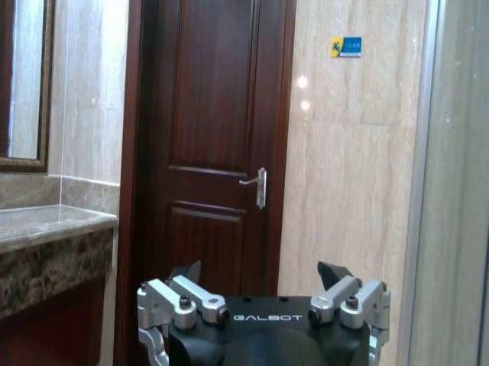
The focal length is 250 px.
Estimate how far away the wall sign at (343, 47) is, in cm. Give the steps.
Real size: about 12.1 cm
Edge pixels: (331, 47), (361, 47)
Size in pixels = 361 - 331 = 30 px
Distance from the camera = focal length * real size / size in pixels = 250 * 12.1 / 30 = 100.8 cm
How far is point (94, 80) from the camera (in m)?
1.28
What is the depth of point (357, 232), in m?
1.04
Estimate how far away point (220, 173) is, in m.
1.25
